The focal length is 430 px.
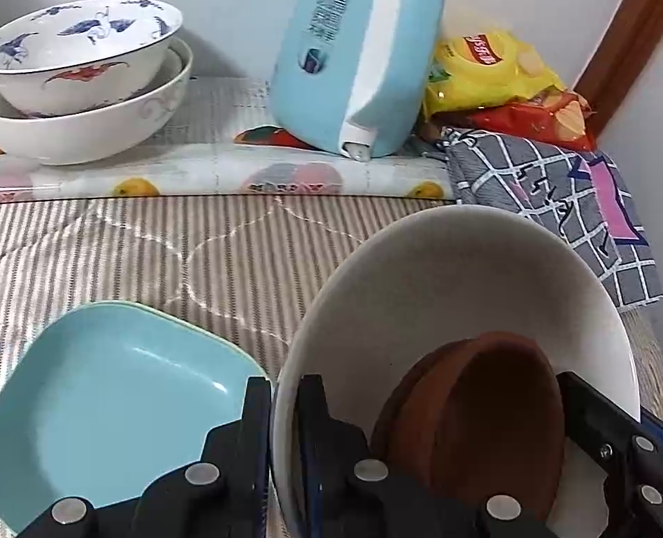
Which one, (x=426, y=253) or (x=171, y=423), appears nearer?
(x=426, y=253)

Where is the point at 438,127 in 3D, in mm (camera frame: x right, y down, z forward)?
(116, -149, 430)

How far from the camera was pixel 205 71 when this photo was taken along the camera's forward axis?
1.389 feet

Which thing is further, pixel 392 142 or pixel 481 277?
pixel 392 142

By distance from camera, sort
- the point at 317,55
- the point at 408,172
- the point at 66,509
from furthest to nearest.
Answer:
1. the point at 408,172
2. the point at 317,55
3. the point at 66,509

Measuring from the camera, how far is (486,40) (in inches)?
16.50

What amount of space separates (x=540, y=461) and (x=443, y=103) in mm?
377

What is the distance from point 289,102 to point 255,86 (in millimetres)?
100

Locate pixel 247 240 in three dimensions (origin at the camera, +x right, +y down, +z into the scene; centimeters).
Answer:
(-6.1, -2.1, 31.0)

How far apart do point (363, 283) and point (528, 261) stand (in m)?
0.058

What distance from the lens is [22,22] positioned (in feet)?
0.878

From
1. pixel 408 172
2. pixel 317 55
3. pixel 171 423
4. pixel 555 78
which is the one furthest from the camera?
pixel 555 78

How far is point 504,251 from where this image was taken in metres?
0.127

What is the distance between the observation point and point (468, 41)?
0.424 m

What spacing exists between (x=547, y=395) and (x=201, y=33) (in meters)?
0.441

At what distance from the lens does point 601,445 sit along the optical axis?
0.346 ft

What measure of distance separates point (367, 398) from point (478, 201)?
25.5 cm

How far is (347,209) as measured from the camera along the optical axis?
35.5cm

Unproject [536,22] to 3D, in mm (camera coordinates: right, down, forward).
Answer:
(284, -327, 458)

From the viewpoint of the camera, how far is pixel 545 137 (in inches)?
15.88

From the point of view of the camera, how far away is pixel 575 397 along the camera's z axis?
0.400 ft

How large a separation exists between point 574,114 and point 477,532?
0.457m

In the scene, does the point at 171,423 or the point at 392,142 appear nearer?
the point at 171,423
